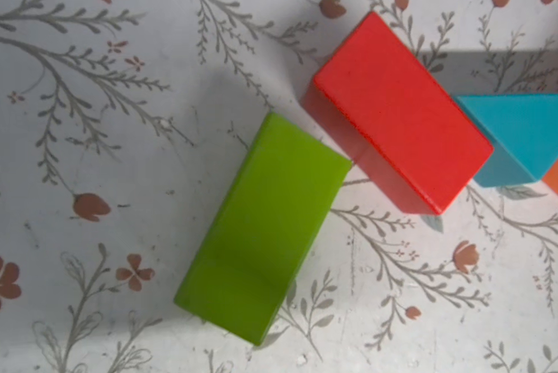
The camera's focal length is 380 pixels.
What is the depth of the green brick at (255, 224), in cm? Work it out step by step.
True size ≈ 2.9 cm
Edges: (220, 206), (308, 252)
Size in the image = √((308 − 220)² + (252 − 206)²) = 99 px
Depth = focal length × true size ÷ size in the image = 380 × 2.9 ÷ 99 = 11.1 cm
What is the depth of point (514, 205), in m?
0.156
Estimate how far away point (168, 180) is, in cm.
13.6
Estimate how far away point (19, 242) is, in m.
0.130
